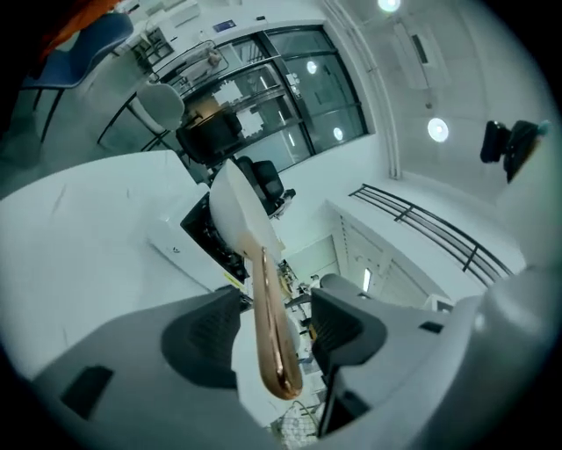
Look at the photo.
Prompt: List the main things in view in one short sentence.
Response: There is a gripper with a spatula-like utensil, a white tabletop, chairs, windows, a dark railing and ceiling lights.

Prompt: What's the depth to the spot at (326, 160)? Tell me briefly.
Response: Roughly 2.87 m.

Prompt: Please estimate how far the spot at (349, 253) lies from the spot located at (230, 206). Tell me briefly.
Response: Estimated: 4.71 m.

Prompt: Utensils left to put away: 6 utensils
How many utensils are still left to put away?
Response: 6 utensils

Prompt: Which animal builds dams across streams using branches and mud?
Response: The beaver

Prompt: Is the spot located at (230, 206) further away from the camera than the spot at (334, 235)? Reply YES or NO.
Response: NO.

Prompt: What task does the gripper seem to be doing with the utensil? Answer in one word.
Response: Holding

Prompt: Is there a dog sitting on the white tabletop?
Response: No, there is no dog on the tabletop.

